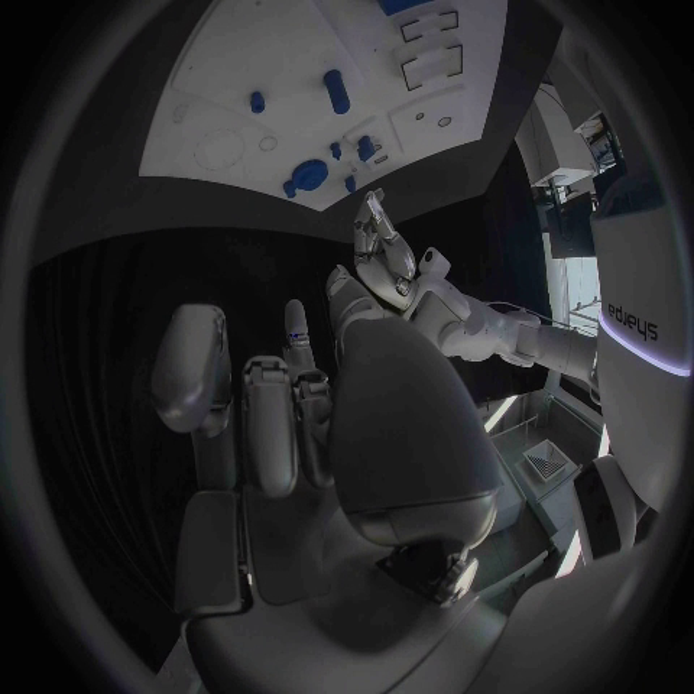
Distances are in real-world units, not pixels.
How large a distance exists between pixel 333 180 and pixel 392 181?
15.6 cm

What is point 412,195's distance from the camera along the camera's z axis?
48.7 cm

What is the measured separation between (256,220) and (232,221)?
0.057 m

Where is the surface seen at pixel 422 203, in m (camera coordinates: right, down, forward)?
(0.271, -0.387, 0.555)

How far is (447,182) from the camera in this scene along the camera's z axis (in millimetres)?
423

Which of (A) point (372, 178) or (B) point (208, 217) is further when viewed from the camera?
(A) point (372, 178)

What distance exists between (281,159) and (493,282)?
4.504ft

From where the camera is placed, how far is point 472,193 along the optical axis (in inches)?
19.91

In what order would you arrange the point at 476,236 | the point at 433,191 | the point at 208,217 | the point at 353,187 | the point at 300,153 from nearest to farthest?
1. the point at 300,153
2. the point at 208,217
3. the point at 353,187
4. the point at 433,191
5. the point at 476,236

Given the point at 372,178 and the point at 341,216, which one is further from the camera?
the point at 341,216

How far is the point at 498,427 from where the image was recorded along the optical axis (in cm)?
214.5

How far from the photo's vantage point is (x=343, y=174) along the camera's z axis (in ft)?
1.031

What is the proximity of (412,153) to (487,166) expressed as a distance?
268 mm

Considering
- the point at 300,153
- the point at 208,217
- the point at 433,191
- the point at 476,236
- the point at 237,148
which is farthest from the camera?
the point at 476,236

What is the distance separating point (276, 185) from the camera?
27.9cm

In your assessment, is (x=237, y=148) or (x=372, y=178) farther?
(x=372, y=178)

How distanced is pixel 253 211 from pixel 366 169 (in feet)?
0.770

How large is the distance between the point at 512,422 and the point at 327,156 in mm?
3331

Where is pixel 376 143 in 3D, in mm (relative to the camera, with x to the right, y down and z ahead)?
(53, -254, 238)

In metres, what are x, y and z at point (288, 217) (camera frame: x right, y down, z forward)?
(-0.131, -0.249, 0.420)

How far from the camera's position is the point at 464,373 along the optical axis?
1162mm

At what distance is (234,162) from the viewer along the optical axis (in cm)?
19.0

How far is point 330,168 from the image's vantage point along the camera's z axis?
0.285m
